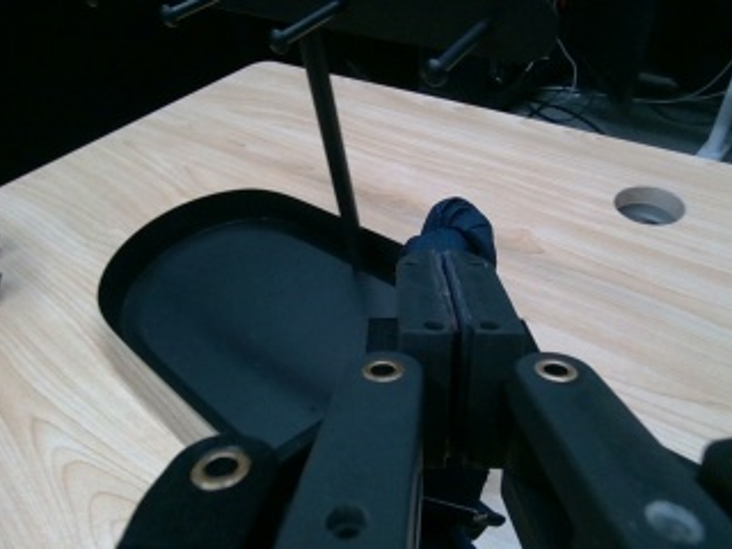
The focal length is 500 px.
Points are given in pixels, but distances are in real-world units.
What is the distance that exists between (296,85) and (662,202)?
43.6cm

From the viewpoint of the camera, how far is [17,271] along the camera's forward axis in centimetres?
41.9

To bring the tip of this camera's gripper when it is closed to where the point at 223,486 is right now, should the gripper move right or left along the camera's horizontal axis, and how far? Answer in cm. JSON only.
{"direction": "left", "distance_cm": 3.2}

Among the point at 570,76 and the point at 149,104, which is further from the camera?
the point at 570,76

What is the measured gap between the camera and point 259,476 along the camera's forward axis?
0.187 feet

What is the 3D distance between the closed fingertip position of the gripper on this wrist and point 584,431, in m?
0.056

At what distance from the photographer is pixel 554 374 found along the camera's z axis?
2.82 inches

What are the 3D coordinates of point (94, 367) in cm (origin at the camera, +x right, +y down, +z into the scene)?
(-17.3, 5.9, 33.0)

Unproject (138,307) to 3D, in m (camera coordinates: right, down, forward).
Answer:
(-0.160, 0.023, 0.361)

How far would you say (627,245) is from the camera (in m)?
0.333

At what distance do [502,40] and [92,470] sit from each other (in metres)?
0.289

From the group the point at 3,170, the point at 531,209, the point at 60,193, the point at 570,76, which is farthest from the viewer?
the point at 570,76

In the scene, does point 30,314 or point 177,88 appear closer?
point 30,314

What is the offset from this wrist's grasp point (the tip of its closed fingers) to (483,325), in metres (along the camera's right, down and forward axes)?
(0.003, 0.002, -0.031)

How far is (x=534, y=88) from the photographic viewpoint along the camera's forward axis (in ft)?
5.655

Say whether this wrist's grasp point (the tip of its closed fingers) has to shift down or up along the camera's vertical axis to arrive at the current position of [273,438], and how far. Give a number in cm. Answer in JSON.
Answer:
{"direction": "down", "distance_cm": 8.1}

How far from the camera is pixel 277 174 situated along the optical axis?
1.537 ft

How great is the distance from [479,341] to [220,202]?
36.0cm

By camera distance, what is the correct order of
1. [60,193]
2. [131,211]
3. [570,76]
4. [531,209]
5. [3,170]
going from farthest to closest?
1. [570,76]
2. [3,170]
3. [60,193]
4. [131,211]
5. [531,209]

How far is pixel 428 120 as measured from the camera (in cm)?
50.5

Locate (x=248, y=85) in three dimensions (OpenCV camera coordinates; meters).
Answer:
(-0.147, -0.238, 0.637)

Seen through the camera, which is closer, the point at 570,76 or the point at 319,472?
the point at 319,472

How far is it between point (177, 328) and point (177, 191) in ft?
0.599

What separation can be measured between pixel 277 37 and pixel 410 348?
15.3 centimetres

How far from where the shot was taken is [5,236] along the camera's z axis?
1.511 feet

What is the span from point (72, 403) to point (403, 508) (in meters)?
0.321

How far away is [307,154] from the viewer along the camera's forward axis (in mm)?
489
